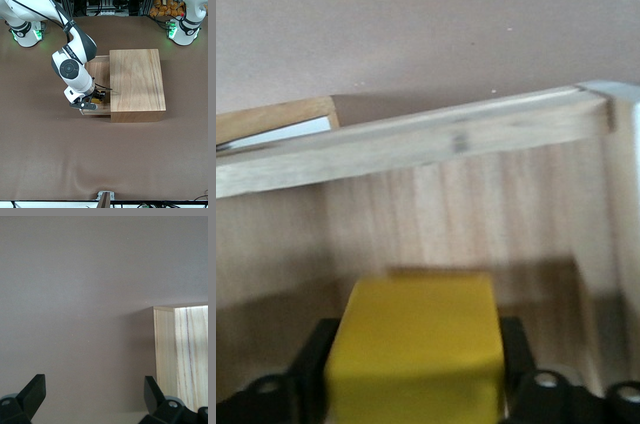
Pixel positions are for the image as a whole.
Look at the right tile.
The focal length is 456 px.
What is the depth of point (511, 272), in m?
0.161
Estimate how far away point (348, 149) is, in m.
0.118
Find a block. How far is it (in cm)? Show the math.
Position in the image: (413, 359)
Edges: (327, 362), (504, 362)
Size in pixels = 504 - 327 = 177 px
Real size ≈ 4.6 cm
Depth = focal length * real size / size in pixels = 456 * 4.6 / 177 = 11.9 cm
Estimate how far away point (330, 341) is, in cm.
14.1
